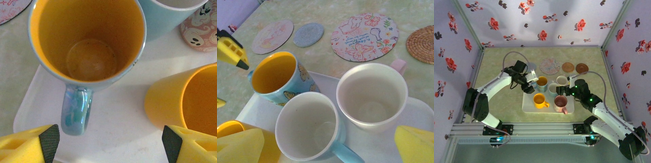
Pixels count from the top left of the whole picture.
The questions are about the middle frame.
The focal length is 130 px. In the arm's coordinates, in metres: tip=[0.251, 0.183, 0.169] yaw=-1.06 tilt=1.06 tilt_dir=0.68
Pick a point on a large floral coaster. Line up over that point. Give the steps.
Large floral coaster: at (364, 35)
Spot straight below the gripper: (346, 146)
Gap right in the image: about 0.059 m
Gap up in the image: about 0.273 m
Image right, in the arm's axes = (cos(yaw), sin(yaw)) = (cos(-1.06), sin(-1.06)) = (0.489, -0.872)
Image up, in the arm's axes = (-sin(yaw), cos(yaw)) = (0.872, 0.489)
Move = gap right * image right + gap up * image up = 0.059 * (0.489, -0.872) + 0.273 * (0.872, 0.489) = (0.267, 0.082) m
Goal = tip + move = (0.251, 0.183) + (0.267, 0.082) = (0.518, 0.265) m
Distance to move = sqrt(0.267^2 + 0.082^2) = 0.279 m
Lined up already (within 0.02 m)? 0.279 >= 0.02, so no
